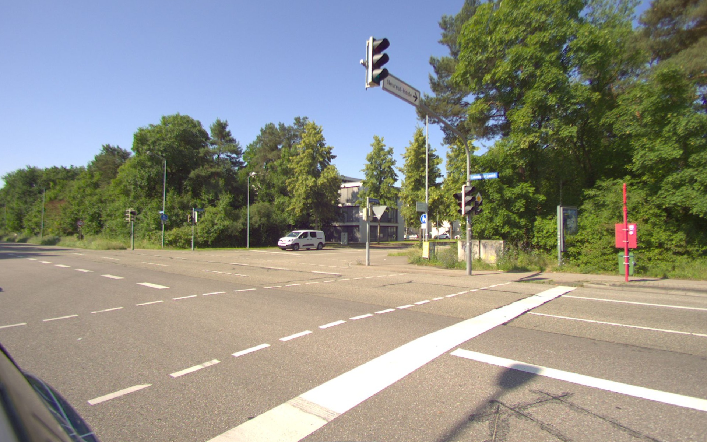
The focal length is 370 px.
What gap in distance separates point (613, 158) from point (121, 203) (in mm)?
47386

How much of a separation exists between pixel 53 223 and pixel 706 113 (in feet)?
251

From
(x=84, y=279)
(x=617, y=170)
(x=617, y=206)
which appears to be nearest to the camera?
(x=84, y=279)

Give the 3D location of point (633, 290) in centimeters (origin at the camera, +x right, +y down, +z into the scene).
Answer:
(803, 193, 1032)

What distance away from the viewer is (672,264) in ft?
44.9

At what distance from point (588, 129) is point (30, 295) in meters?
26.9

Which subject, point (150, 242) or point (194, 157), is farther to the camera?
point (194, 157)

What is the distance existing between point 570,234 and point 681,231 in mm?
4255

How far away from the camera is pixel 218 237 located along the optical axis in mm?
37773

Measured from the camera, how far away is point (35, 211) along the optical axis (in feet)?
241

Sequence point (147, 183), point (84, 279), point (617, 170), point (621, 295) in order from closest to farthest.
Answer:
point (621, 295) → point (84, 279) → point (617, 170) → point (147, 183)

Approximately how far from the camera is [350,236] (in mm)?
60378

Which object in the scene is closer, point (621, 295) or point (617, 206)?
point (621, 295)

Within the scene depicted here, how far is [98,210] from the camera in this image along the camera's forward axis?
150 ft

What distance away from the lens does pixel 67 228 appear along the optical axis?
58260mm

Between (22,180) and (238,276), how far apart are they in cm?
9513

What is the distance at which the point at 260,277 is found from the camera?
12.2 m

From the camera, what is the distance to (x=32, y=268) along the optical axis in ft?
48.1

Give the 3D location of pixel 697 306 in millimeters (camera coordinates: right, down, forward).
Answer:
(7313, 1756, 7674)

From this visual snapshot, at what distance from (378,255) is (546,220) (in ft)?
42.8

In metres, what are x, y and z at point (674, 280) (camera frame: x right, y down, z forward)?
(10.48, 1.90, 11.81)

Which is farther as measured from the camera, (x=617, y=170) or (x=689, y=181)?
(x=617, y=170)

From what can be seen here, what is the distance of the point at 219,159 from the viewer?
47432 mm
